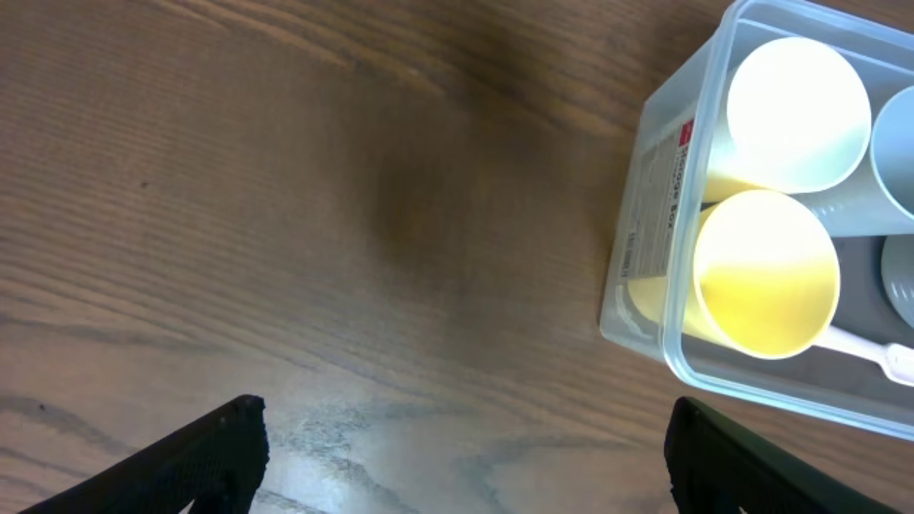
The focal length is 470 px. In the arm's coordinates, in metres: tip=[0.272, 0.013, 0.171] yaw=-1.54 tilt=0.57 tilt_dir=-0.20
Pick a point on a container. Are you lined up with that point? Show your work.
Container: pixel (823, 384)
Spot straight below the gripper: (413, 344)
Offset right in the picture ≈ 0.274 m
Offset up in the picture ≈ -0.028 m
Picture right, in the arm's axes = (cos(yaw), sin(yaw)) = (cos(-1.54), sin(-1.54)) = (0.031, -1.000)
Picture up, in the arm's axes = (-sin(yaw), cos(yaw)) = (1.000, 0.031)
Move = offset right * picture right + offset up * picture up = 0.274 * (0.031, -1.000) + (-0.028) * (1.000, 0.031) = (-0.020, -0.275) m
Target = tip + move = (0.272, 0.013) + (-0.020, -0.275) = (0.252, -0.262) m
Length of the move = sqrt((-0.020)^2 + (-0.275)^2) = 0.276 m
Lined up (within 0.02 m)? 0.276 >= 0.02, so no
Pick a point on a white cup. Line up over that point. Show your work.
White cup: pixel (791, 130)
Spot straight below the gripper: (413, 344)
Offset right in the picture ≈ 0.176 m
Offset up in the picture ≈ 0.109 m
Picture right, in the arm's axes = (cos(yaw), sin(yaw)) = (cos(-1.54), sin(-1.54)) = (0.031, -1.000)
Picture up, in the arm's axes = (-sin(yaw), cos(yaw)) = (1.000, 0.031)
Move = offset right * picture right + offset up * picture up = 0.176 * (0.031, -1.000) + 0.109 * (1.000, 0.031) = (0.114, -0.173) m
Target = tip + move = (0.272, 0.013) + (0.114, -0.173) = (0.386, -0.160) m
Length of the move = sqrt(0.114^2 + (-0.173)^2) = 0.207 m
Already lined up (within 0.02 m)? 0.207 >= 0.02, so no
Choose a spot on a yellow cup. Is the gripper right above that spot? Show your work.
Yellow cup: pixel (766, 276)
Spot straight below the gripper: (413, 344)
Offset right in the picture ≈ 0.179 m
Offset up in the picture ≈ 0.039 m
Picture right, in the arm's axes = (cos(yaw), sin(yaw)) = (cos(-1.54), sin(-1.54)) = (0.031, -1.000)
Picture up, in the arm's axes = (-sin(yaw), cos(yaw)) = (1.000, 0.031)
Move = offset right * picture right + offset up * picture up = 0.179 * (0.031, -1.000) + 0.039 * (1.000, 0.031) = (0.045, -0.178) m
Target = tip + move = (0.272, 0.013) + (0.045, -0.178) = (0.317, -0.165) m
Length of the move = sqrt(0.045^2 + (-0.178)^2) = 0.184 m
Lined up (within 0.02 m)? 0.184 >= 0.02, so no
